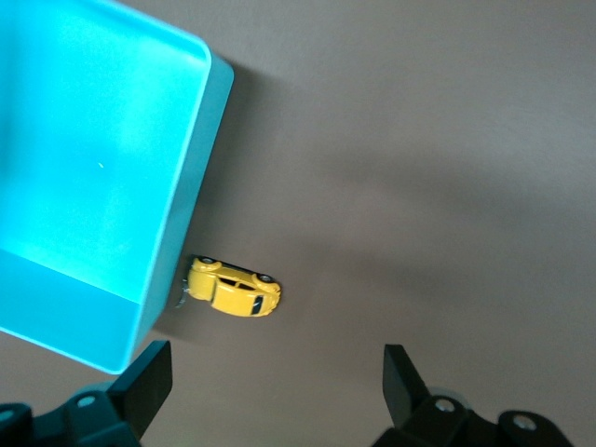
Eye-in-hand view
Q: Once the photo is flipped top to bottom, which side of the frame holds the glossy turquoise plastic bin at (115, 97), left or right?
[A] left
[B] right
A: [A] left
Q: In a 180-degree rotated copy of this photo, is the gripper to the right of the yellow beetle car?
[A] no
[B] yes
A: [A] no
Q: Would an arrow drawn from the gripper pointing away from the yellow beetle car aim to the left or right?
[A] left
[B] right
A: [B] right
